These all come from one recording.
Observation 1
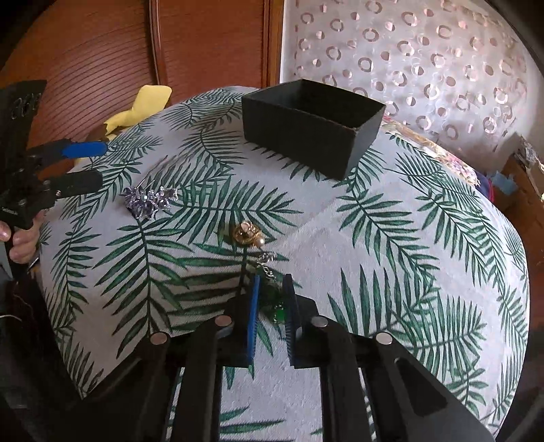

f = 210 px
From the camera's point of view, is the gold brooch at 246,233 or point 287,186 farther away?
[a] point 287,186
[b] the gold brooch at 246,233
[a] point 287,186
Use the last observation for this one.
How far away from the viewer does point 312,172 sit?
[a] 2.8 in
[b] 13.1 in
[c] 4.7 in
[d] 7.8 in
[d] 7.8 in
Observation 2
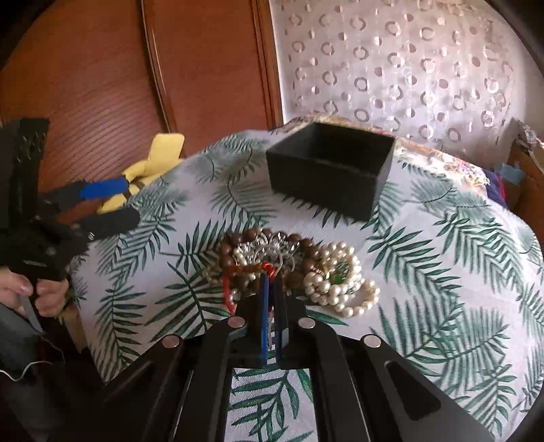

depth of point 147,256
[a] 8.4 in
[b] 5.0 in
[a] 8.4 in
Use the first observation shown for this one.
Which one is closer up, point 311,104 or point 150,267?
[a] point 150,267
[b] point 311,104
[a] point 150,267
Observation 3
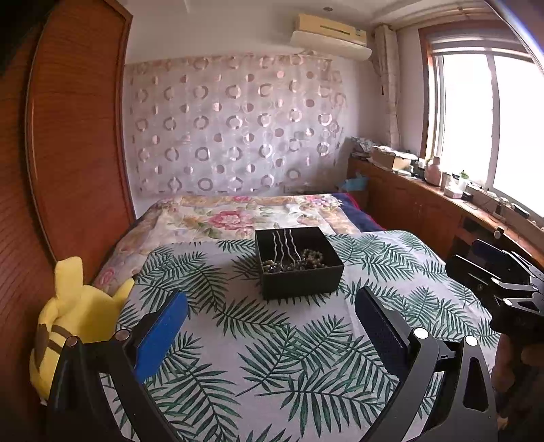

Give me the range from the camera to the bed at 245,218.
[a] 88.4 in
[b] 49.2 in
[b] 49.2 in
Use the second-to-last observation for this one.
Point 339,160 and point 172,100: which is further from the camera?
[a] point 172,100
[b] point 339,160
[a] point 172,100
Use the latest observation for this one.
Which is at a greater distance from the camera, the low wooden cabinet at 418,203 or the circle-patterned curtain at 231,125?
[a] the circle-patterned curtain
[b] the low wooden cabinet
[a] the circle-patterned curtain
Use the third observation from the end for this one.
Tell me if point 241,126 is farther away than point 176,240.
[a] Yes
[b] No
[a] Yes
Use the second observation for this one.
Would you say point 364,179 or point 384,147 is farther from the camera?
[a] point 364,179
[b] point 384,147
[b] point 384,147
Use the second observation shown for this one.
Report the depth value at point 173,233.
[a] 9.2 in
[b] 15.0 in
[a] 9.2 in
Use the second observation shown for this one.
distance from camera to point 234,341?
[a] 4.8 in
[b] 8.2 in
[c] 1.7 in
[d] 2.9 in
[d] 2.9 in
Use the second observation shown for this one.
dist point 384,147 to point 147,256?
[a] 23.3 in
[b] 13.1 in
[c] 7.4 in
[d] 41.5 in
[b] 13.1 in
